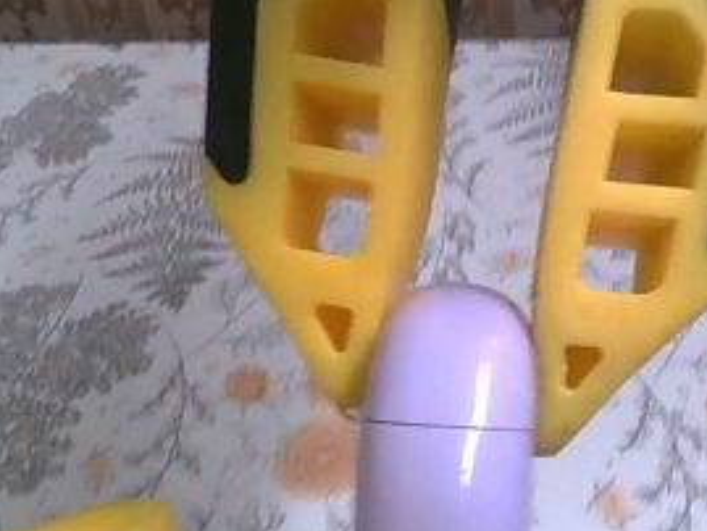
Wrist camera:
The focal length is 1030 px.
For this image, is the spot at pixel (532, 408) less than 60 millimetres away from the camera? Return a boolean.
False
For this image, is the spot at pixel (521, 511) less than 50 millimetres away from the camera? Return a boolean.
False
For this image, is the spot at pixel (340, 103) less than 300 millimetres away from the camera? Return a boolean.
True
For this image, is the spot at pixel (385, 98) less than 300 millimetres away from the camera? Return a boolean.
True
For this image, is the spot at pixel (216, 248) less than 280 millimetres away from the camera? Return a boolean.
False
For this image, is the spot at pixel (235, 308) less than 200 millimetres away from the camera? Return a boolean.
False
